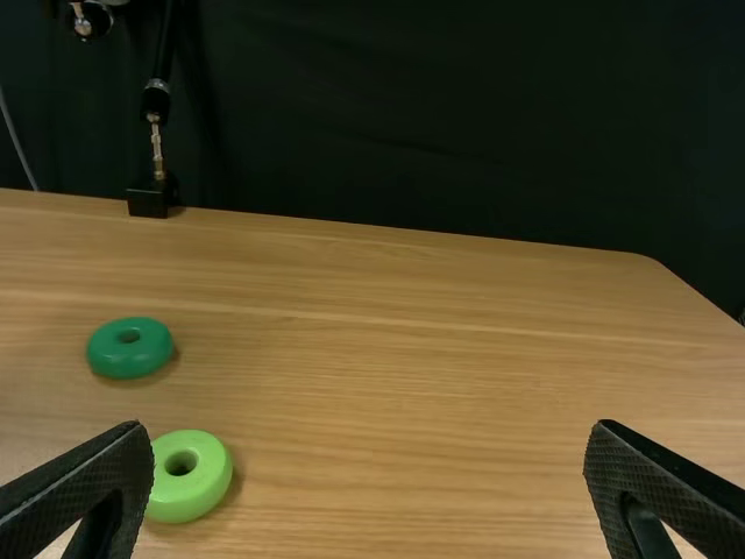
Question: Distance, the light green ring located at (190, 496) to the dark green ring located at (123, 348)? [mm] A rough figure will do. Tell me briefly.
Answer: Best guess: 138 millimetres.

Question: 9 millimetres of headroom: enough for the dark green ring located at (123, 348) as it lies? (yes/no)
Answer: No.

